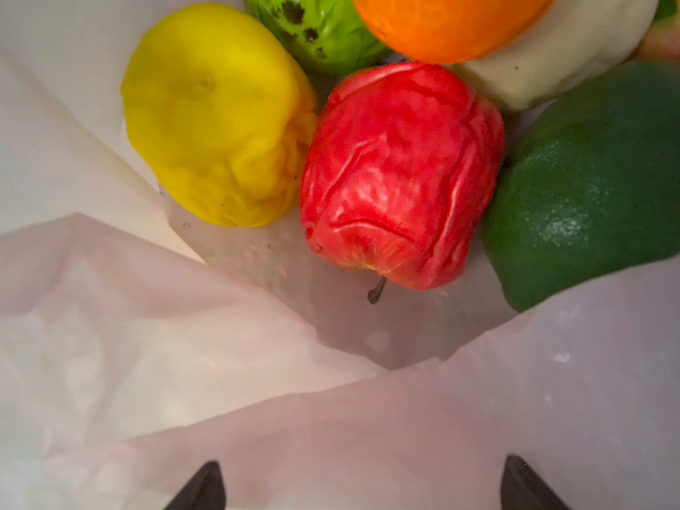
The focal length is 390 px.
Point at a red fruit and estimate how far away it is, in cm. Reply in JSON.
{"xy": [406, 151], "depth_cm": 11.9}
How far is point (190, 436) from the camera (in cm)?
17.0
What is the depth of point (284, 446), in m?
0.17
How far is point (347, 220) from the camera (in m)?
0.12
